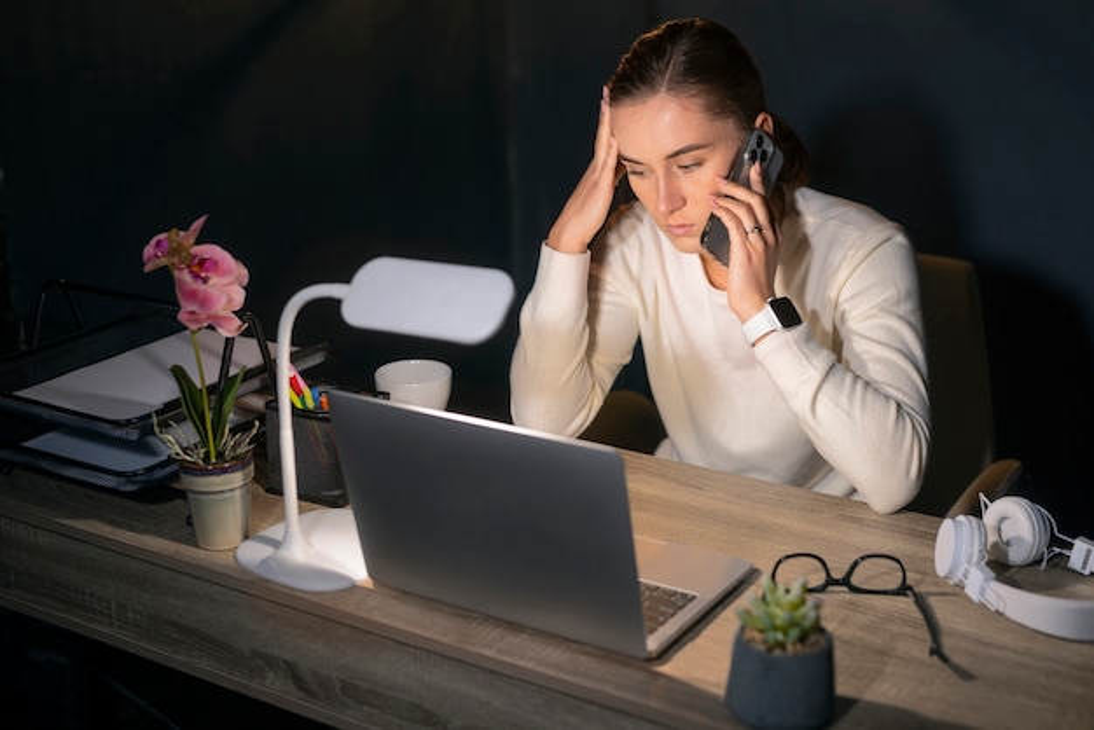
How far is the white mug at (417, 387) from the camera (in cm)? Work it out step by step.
Opposite edges: (373, 376), (452, 387)
True size ≈ 10.4 cm
Size in the image = √((452 − 373)² + (387 − 376)²) = 80 px
Focal length ≈ 1470 px
Depth = focal length × true size ÷ size in the image = 1470 × 10.4 ÷ 80 = 191.1 cm
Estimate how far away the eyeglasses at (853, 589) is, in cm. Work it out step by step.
Opposite edges: (769, 574), (948, 659)
True size ≈ 21.6 cm
Size in the image = √((948 − 769)² + (659 − 574)²) = 198 px
Depth = focal length × true size ÷ size in the image = 1470 × 21.6 ÷ 198 = 160.4 cm
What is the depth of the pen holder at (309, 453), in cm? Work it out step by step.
Opposite edges: (267, 402), (345, 505)
True size ≈ 15.8 cm
Size in the image = √((345 − 267)² + (505 − 402)²) = 129 px
Depth = focal length × true size ÷ size in the image = 1470 × 15.8 ÷ 129 = 180.0 cm
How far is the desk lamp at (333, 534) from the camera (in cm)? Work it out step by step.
Opposite edges: (425, 260), (257, 574)
True size ≈ 36.7 cm
Size in the image = √((425 − 257)² + (574 − 260)²) = 356 px
Depth = focal length × true size ÷ size in the image = 1470 × 36.7 ÷ 356 = 151.5 cm
